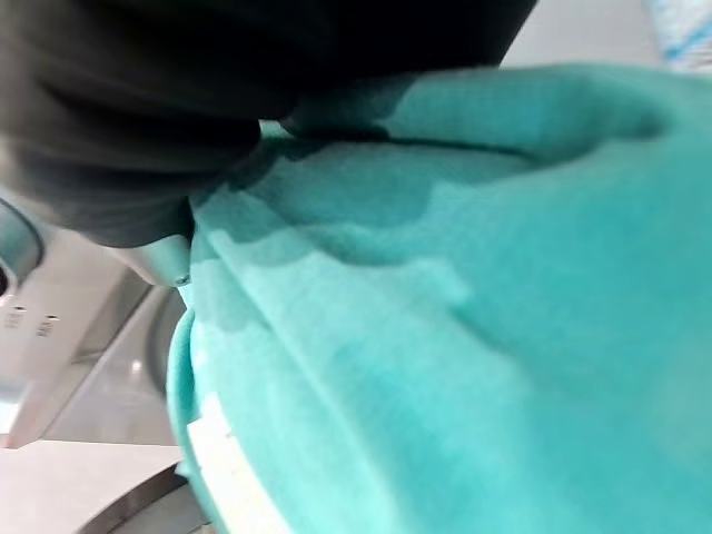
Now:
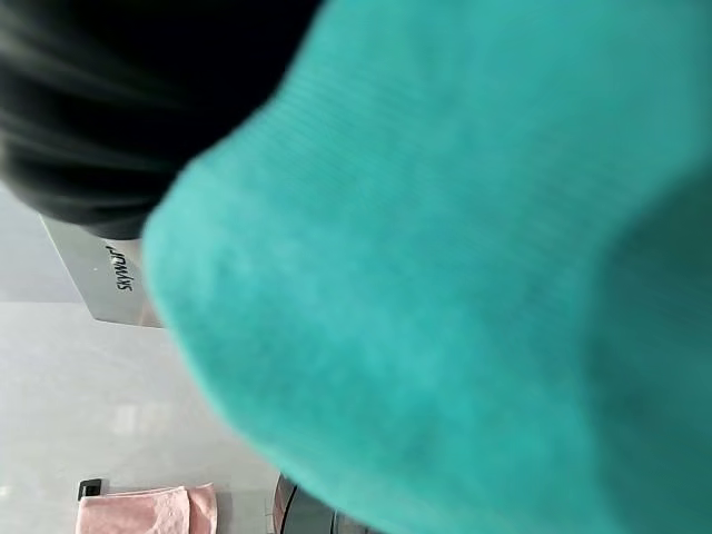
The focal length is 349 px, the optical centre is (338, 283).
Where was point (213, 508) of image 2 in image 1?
out of view
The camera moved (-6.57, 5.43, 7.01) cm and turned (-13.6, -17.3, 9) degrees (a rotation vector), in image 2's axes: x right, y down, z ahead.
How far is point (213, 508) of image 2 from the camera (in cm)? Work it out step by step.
In image 1: out of view, so can't triangulate
Estimated depth ≈ 100.0 cm
